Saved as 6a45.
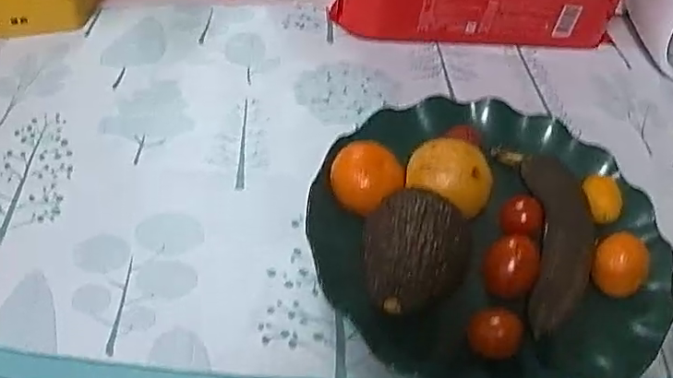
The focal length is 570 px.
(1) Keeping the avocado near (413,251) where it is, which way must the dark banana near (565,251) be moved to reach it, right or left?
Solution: Left.
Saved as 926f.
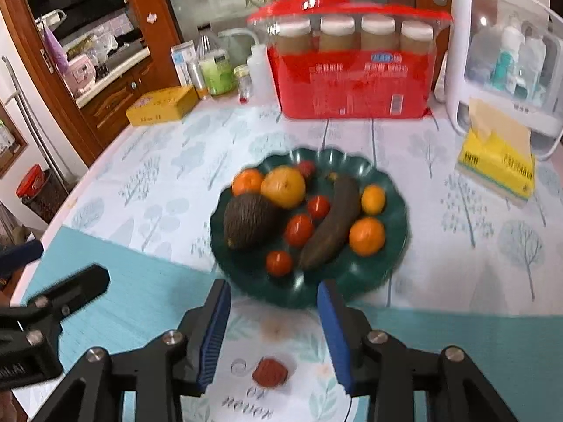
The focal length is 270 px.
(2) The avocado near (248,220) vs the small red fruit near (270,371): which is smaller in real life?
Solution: The small red fruit.
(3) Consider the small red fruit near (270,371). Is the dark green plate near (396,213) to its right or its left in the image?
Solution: Right.
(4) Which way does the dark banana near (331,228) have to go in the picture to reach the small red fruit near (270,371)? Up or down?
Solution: Down.
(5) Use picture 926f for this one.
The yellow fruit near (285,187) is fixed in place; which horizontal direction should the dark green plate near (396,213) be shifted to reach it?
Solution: Left.
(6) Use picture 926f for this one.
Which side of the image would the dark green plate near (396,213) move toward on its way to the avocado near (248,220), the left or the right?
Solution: Left.
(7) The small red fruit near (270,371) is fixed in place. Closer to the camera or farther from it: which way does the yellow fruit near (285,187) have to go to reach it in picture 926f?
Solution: Closer.
